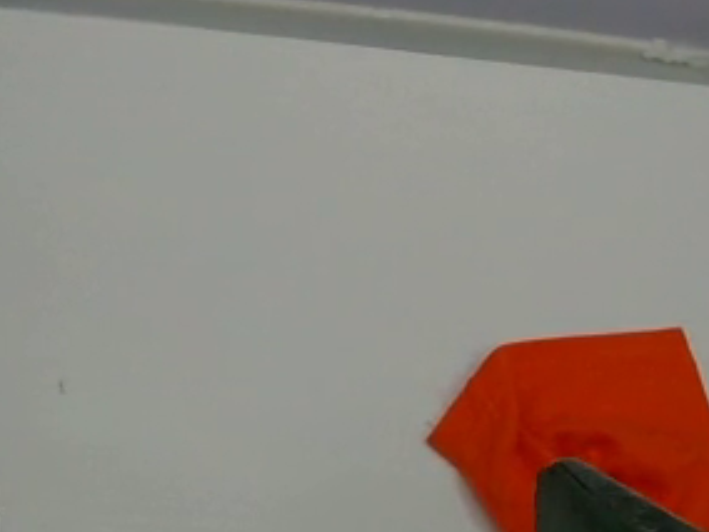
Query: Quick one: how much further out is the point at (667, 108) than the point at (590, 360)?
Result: around 10.8 cm
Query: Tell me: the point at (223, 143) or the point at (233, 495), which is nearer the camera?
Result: the point at (233, 495)
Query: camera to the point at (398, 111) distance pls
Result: around 56.9 cm
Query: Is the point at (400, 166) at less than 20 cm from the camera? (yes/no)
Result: no
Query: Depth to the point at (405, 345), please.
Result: around 48.1 cm
